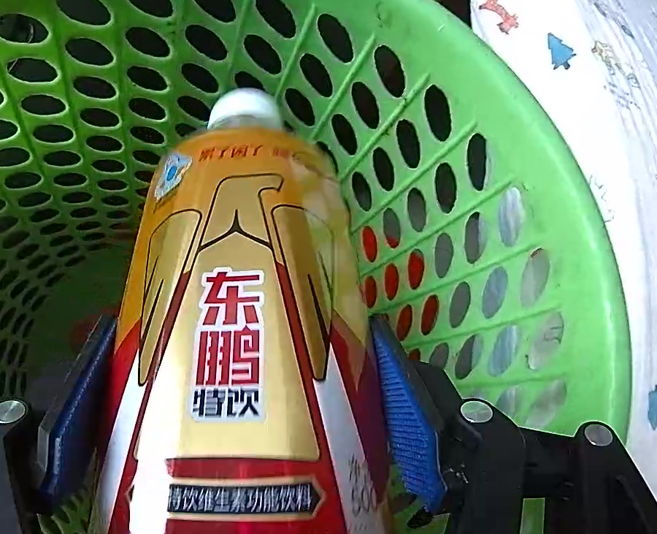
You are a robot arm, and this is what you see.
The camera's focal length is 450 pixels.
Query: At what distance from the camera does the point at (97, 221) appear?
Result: The camera is 0.243 metres from the point at (97, 221).
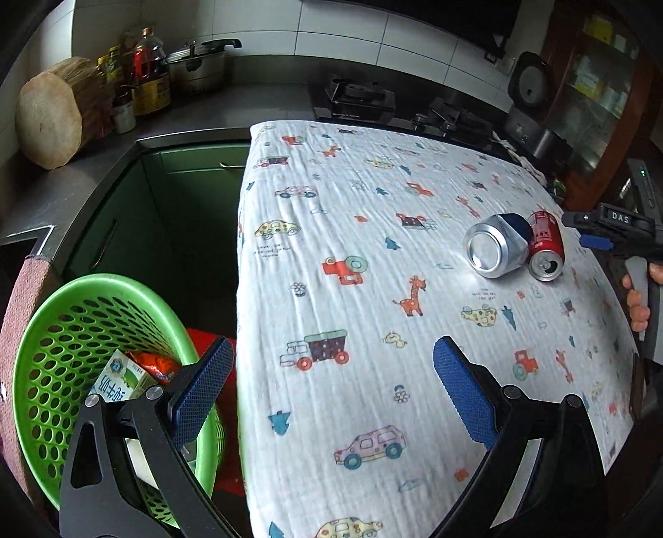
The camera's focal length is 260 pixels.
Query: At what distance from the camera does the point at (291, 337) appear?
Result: The camera is 0.197 metres from the point at (291, 337).
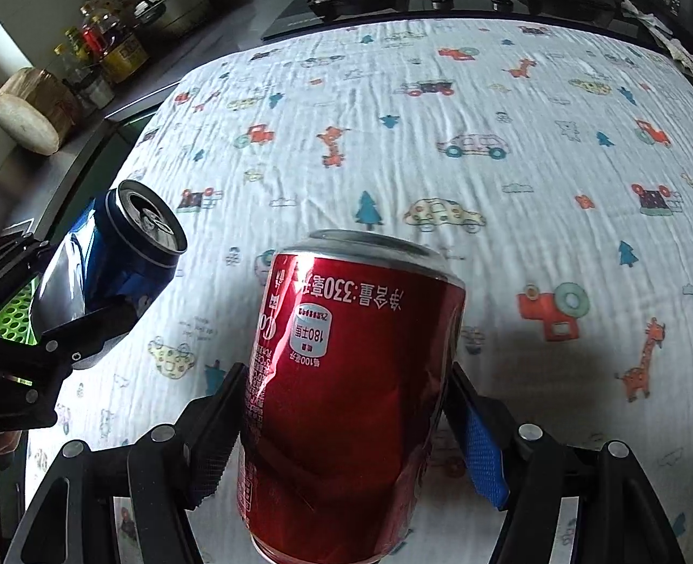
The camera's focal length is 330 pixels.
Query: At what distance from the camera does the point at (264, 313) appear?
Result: The camera is 0.095 metres from the point at (264, 313).
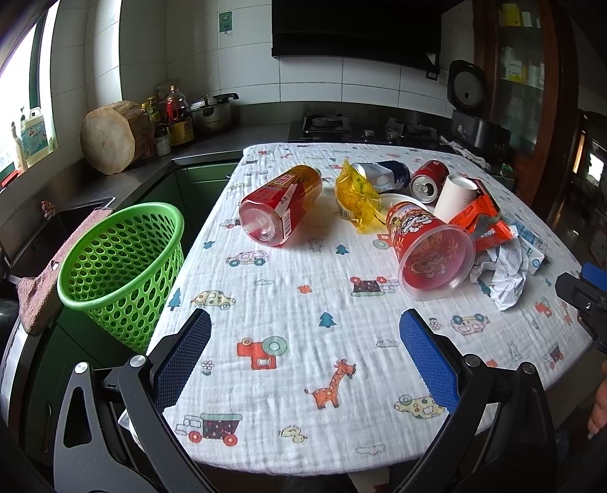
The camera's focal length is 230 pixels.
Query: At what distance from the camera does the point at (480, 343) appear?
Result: The camera is 0.178 metres from the point at (480, 343).
